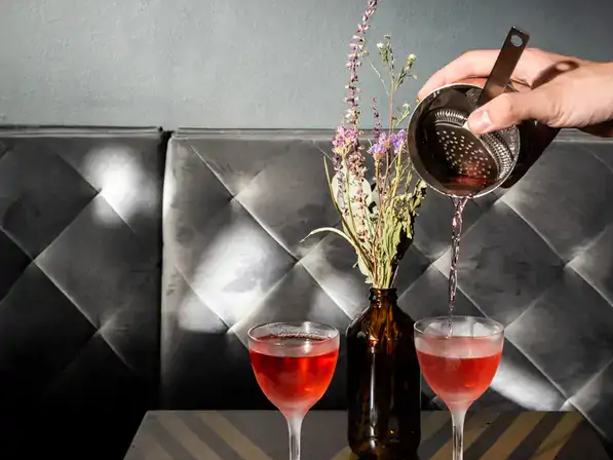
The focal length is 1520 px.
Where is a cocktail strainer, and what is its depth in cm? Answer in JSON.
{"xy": [457, 143], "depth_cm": 117.5}
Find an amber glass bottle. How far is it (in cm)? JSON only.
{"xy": [383, 381], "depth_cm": 118.1}
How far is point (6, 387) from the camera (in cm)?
158.2
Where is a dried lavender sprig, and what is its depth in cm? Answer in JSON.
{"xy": [359, 54], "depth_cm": 116.2}
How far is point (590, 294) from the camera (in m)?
1.58
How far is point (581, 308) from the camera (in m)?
1.59
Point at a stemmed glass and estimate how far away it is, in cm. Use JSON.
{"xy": [293, 393], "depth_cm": 108.6}
